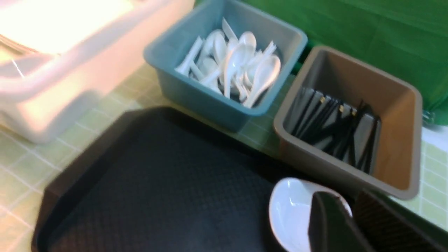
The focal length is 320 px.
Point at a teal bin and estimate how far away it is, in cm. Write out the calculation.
Location: (165, 51)
Endpoints: (168, 29), (280, 88)
Apparent size = sqrt((280 - 168)**2 + (88 - 29)**2) = 127 px
Physical size ~ 22.9 cm
Depth = focal length * physical size / apparent size = 320 * 22.9 / 127 = 57.7 cm
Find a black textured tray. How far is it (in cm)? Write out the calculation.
Location: (163, 190)
Endpoints: (55, 179), (279, 179)
Apparent size = 279 - 55 = 224 px
Physical size ~ 32.9 cm
Depth = focal length * physical size / apparent size = 320 * 32.9 / 224 = 47.0 cm
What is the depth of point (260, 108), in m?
0.492
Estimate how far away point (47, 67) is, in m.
0.409
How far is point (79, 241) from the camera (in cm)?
41.2
